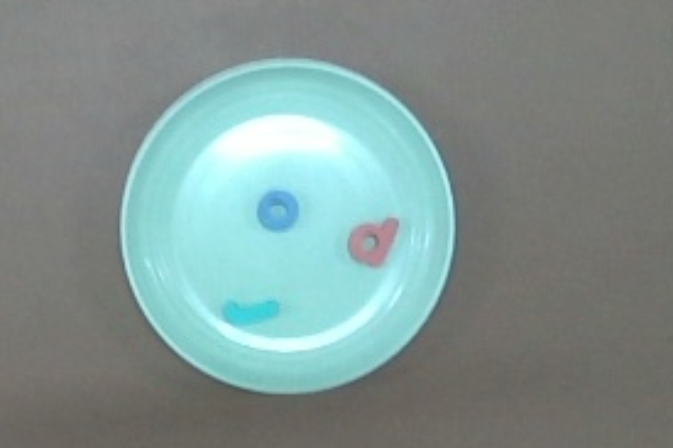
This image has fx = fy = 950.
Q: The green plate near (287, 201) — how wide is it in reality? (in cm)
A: It measures about 19.7cm.
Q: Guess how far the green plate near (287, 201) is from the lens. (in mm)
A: It's roughly 580mm from the lens.
